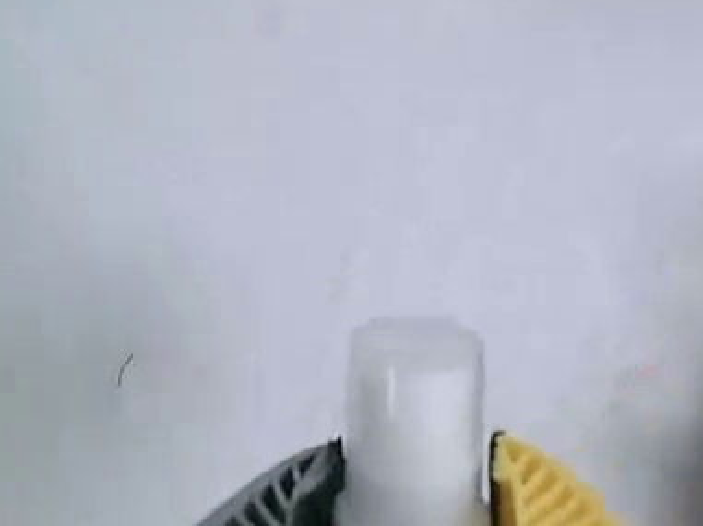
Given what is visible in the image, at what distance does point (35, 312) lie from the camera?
1.022ft

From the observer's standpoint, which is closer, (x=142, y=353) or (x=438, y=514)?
(x=438, y=514)

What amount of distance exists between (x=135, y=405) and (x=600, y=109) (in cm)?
22.2

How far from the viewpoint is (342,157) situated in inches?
13.49

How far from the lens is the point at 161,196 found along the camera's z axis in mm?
335

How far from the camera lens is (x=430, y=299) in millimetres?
312

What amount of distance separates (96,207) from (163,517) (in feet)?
0.406

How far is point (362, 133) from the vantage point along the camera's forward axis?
1.143 feet

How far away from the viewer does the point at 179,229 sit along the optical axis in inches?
12.90

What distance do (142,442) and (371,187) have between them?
0.424 feet

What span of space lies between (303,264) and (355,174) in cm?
4.6

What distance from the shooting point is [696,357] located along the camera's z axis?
29.8cm

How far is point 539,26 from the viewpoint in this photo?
1.230ft

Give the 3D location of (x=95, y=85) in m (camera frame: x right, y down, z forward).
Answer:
(-0.105, -0.073, 0.361)

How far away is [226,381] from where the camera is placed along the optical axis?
298mm

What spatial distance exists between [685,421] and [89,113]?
0.262 meters

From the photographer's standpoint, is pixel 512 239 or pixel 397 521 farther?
pixel 512 239

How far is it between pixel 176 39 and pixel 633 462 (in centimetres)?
25.6

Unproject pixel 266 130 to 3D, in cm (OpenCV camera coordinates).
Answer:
(-3.4, -5.4, 34.9)

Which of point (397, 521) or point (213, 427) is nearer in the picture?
point (397, 521)

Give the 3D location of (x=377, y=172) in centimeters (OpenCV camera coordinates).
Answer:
(1.1, -3.6, 33.9)
